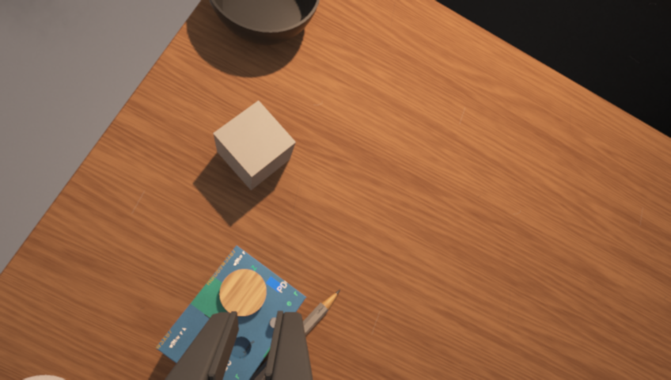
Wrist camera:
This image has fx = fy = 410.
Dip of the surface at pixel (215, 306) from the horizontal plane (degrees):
0
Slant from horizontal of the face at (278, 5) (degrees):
0
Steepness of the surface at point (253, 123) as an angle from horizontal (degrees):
0
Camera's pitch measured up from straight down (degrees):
18
